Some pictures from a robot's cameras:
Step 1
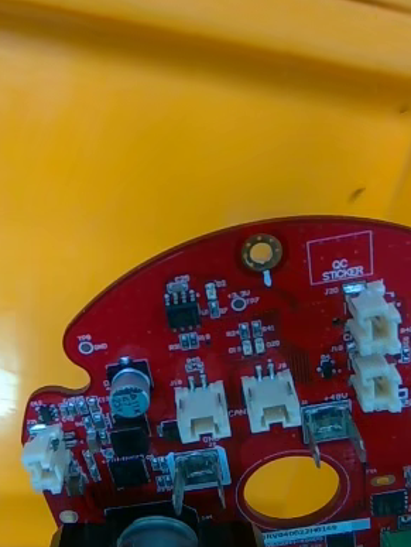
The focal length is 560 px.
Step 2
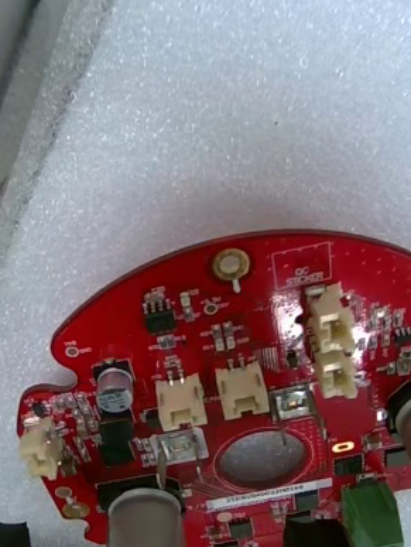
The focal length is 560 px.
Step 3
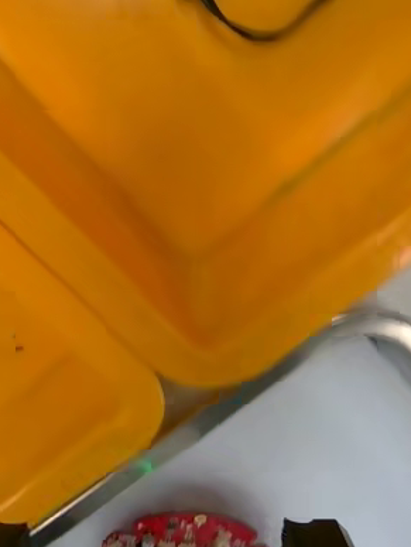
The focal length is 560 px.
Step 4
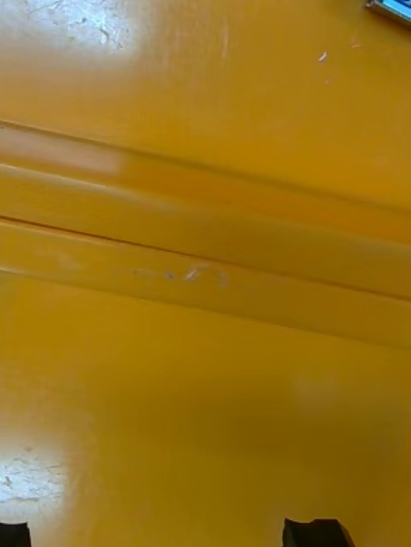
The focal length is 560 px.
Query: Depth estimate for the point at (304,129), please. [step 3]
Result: 22.4 cm
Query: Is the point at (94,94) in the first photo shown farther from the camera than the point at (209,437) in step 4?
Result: No
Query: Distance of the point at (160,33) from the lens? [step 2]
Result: 8.7 cm
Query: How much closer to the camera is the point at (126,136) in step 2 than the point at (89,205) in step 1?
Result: 12.7 cm
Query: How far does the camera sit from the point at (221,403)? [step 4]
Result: 23.8 cm
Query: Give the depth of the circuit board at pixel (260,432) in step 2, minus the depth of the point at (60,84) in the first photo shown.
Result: -8.6 cm
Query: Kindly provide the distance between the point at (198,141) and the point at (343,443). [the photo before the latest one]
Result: 17.2 cm
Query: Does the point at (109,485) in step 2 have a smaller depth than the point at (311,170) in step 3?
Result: Yes
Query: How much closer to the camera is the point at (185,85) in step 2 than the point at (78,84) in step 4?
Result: 10.7 cm
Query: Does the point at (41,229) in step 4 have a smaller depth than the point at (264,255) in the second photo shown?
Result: No
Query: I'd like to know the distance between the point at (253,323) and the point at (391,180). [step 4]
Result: 7.7 cm
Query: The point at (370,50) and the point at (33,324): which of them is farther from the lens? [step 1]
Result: The point at (33,324)
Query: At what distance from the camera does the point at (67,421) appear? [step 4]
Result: 23.4 cm
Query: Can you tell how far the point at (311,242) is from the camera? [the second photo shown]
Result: 9.0 cm
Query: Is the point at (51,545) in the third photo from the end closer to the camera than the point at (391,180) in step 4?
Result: Yes
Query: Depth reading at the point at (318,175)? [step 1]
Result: 23.4 cm
